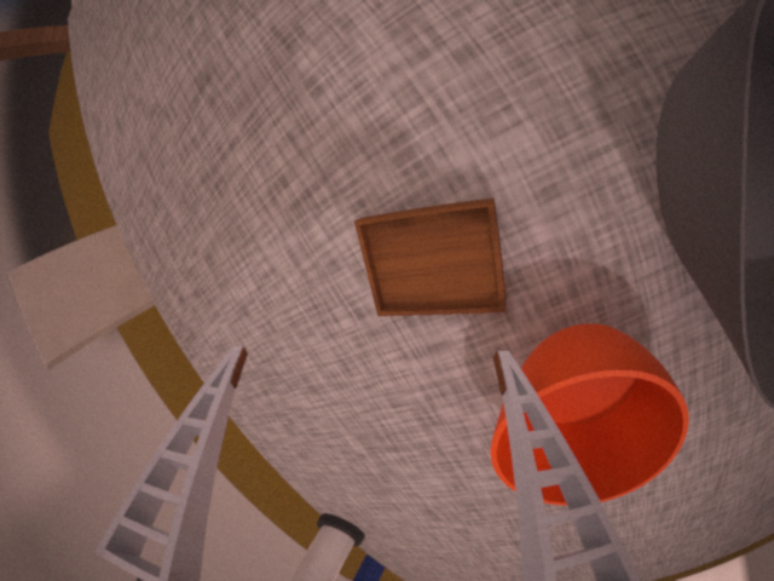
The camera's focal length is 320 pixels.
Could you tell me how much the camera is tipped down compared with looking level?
57 degrees
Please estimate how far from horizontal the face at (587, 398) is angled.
0 degrees
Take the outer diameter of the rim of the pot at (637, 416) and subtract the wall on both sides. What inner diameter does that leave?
11.5 cm
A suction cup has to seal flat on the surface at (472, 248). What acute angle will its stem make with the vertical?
0 degrees
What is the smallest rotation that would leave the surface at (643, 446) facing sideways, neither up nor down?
9 degrees
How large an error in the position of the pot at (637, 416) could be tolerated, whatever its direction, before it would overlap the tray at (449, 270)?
3.2 cm
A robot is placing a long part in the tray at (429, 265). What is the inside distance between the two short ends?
8.3 cm
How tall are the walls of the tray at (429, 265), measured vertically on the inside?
0.8 cm
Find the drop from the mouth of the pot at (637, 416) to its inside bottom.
6.7 cm
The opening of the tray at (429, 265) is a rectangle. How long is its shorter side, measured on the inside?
6.3 cm
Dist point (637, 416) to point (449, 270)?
17.7 cm
